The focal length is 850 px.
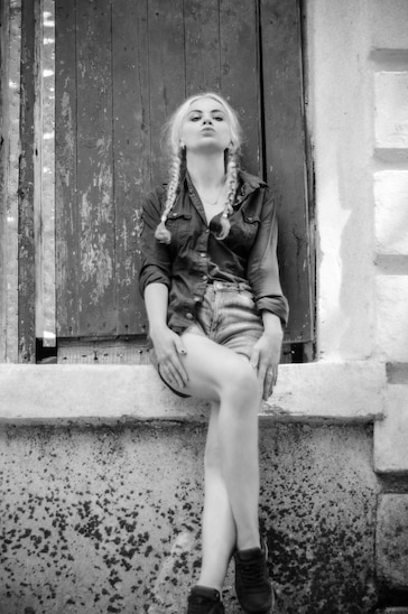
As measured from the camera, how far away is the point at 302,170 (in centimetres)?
410

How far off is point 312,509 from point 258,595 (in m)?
0.64

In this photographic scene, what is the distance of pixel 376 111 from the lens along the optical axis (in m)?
3.82

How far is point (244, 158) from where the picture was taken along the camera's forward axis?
13.4ft

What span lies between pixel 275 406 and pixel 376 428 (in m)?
0.46

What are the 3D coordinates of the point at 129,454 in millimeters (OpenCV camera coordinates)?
(-326, 644, 3698)

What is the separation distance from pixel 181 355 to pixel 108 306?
765 millimetres

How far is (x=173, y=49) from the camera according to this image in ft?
13.8

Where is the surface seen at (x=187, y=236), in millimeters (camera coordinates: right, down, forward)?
(-70, -302, 3653)

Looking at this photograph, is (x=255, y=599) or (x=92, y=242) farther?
(x=92, y=242)

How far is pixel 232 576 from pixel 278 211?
170cm

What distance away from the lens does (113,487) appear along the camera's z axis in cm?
367

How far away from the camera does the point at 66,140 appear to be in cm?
415

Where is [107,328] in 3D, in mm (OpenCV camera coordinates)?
(-461, 104, 4032)

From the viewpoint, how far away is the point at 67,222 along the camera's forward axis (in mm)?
4104

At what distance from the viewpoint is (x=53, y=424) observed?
145 inches

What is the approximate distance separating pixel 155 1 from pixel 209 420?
211 cm

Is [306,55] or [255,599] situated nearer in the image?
[255,599]

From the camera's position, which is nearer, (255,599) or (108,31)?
(255,599)

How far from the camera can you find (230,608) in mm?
3541

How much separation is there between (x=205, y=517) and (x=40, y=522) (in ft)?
2.72
